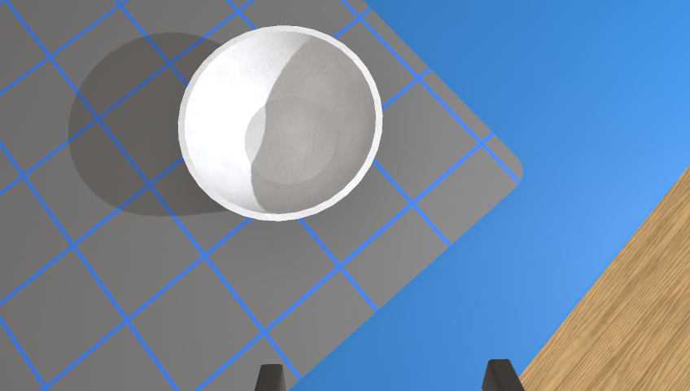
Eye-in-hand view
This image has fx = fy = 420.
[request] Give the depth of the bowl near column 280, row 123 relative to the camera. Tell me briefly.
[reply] Approximately 0.217m.
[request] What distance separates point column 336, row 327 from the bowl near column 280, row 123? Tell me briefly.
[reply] approx 0.106m
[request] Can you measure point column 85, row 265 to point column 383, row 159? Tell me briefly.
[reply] Around 0.160m.
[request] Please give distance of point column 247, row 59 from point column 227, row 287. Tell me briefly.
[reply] ~0.112m
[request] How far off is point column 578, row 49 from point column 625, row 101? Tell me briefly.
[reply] Straight line: 0.037m.
